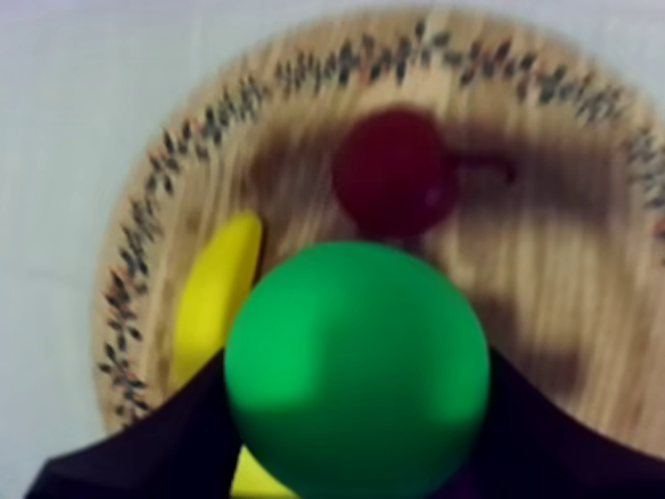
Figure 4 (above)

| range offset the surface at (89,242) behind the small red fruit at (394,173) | 88 mm |
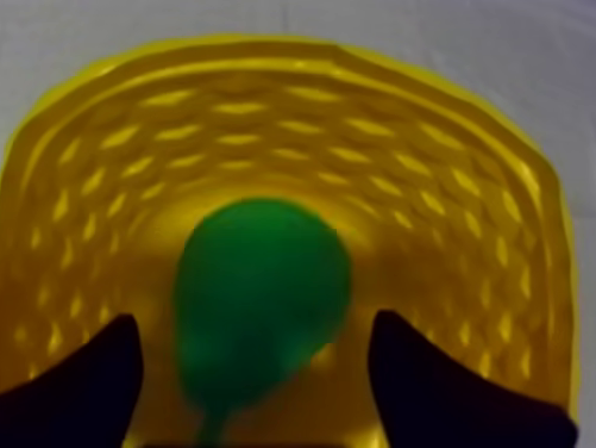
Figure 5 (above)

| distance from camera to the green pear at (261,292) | 212 mm |
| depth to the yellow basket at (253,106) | 164 mm |
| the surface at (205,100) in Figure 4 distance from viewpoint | 247 mm |
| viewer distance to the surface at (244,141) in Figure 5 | 184 mm |
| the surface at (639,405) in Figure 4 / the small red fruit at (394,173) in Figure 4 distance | 141 mm |
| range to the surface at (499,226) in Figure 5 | 170 mm |
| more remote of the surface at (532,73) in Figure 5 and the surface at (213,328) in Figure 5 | the surface at (532,73) in Figure 5 |
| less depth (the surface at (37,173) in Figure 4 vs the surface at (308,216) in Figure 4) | the surface at (308,216) in Figure 4 |
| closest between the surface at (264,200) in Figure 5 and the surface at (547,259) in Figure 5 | the surface at (547,259) in Figure 5 |
